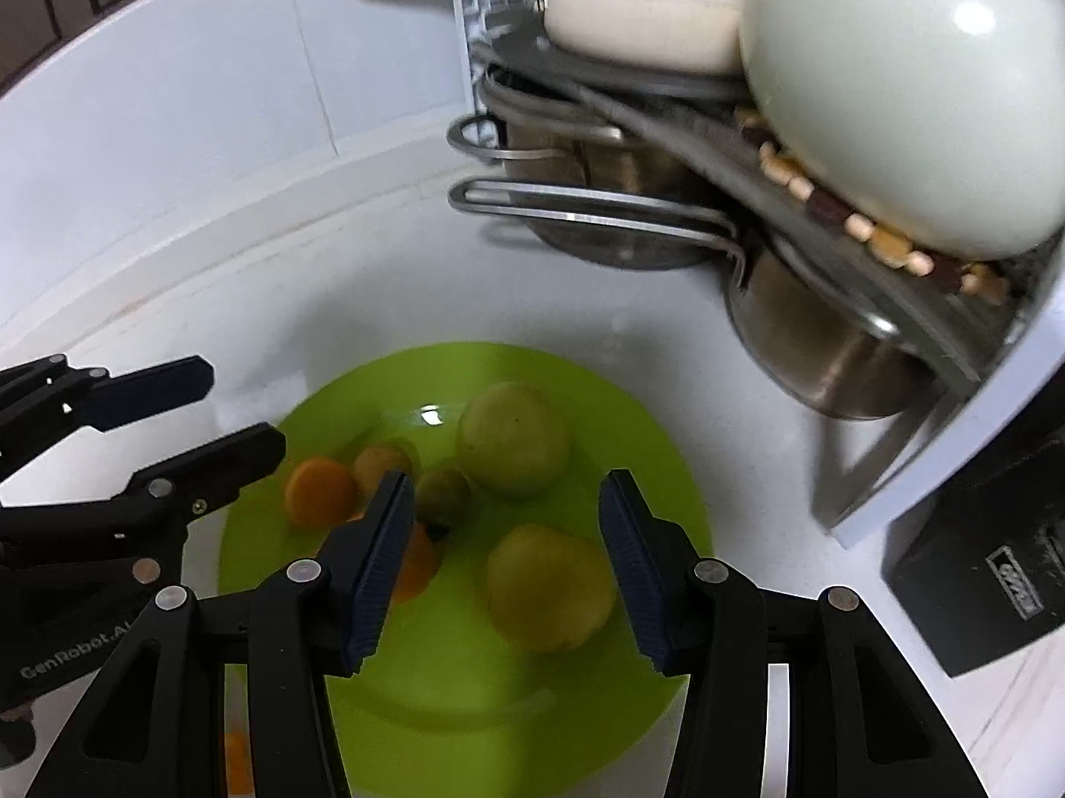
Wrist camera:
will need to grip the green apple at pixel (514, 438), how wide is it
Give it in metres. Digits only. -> 0.050
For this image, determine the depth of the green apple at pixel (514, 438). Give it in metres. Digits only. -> 0.187
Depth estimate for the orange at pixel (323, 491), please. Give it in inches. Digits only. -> 7.4
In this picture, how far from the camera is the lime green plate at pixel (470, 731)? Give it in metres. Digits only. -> 0.138
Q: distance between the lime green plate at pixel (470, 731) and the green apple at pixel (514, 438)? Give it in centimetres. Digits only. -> 12.3
